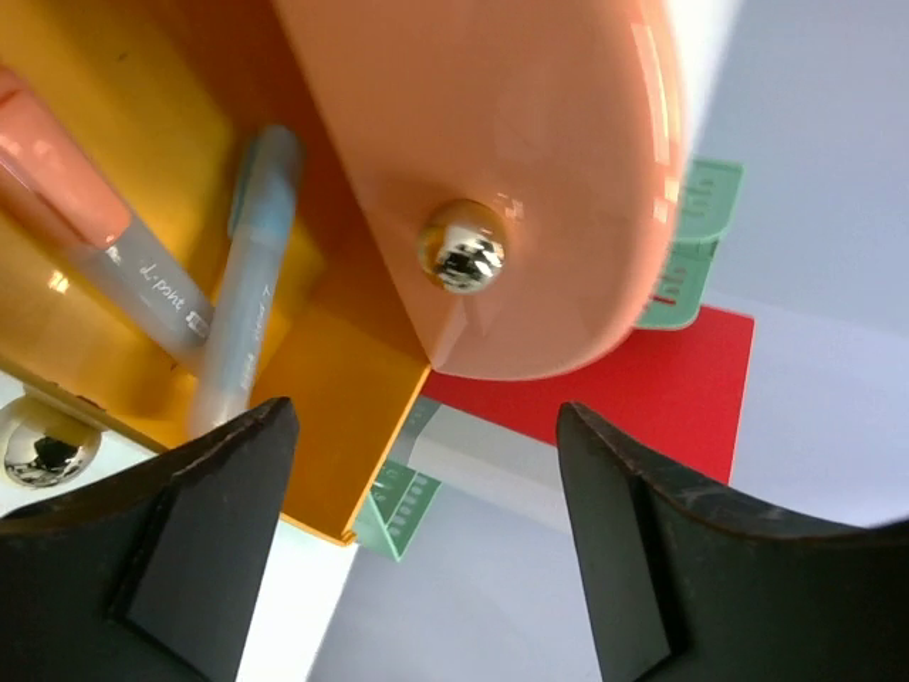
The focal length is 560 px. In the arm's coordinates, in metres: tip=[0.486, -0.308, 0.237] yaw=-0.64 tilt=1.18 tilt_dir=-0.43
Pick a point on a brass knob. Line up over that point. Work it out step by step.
Brass knob: at (462, 237)
Where the gripper would land: (163, 326)
Error right in the image ~ 0.016 m
Error up in the image ~ 0.043 m
Image right, in the arm's axes = (cos(yaw), sin(yaw)) = (cos(-0.64), sin(-0.64)) = (0.802, -0.597)
Image up, in the arm's axes = (-sin(yaw), cos(yaw)) = (0.597, 0.802)
Move = error right * image right + error up * image up = 0.016 * (0.802, -0.597) + 0.043 * (0.597, 0.802) = (0.039, 0.025) m
Goal = tip + move = (0.486, -0.308) + (0.039, 0.025) = (0.525, -0.283) m
Distance to move = sqrt(0.039**2 + 0.025**2) = 0.046 m
Lined up before moving (within 0.02 m)? 0.046 >= 0.02, so no
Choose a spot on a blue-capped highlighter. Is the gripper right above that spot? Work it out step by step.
Blue-capped highlighter: at (263, 212)
Where the gripper would land: (163, 326)
Error right in the image ~ 0.047 m
Error up in the image ~ 0.020 m
Image right, in the arm's axes = (cos(yaw), sin(yaw)) = (cos(-0.64), sin(-0.64)) = (0.802, -0.597)
Image up, in the arm's axes = (-sin(yaw), cos(yaw)) = (0.597, 0.802)
Move = error right * image right + error up * image up = 0.047 * (0.802, -0.597) + 0.020 * (0.597, 0.802) = (0.050, -0.012) m
Goal = tip + move = (0.486, -0.308) + (0.050, -0.012) = (0.536, -0.320) m
Distance to move = sqrt(0.050**2 + (-0.012)**2) = 0.051 m
Lined up (within 0.02 m)? 0.051 >= 0.02, so no
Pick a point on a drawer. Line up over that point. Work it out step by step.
Drawer: at (162, 85)
Where the gripper would land: (163, 326)
Error right in the image ~ 0.037 m
Error up in the image ~ 0.062 m
Image right, in the arm's axes = (cos(yaw), sin(yaw)) = (cos(-0.64), sin(-0.64)) = (0.802, -0.597)
Image up, in the arm's axes = (-sin(yaw), cos(yaw)) = (0.597, 0.802)
Move = error right * image right + error up * image up = 0.037 * (0.802, -0.597) + 0.062 * (0.597, 0.802) = (0.067, 0.028) m
Goal = tip + move = (0.486, -0.308) + (0.067, 0.028) = (0.553, -0.280) m
Distance to move = sqrt(0.067**2 + 0.028**2) = 0.073 m
Lined up before moving (within 0.02 m)? 0.073 >= 0.02, so no
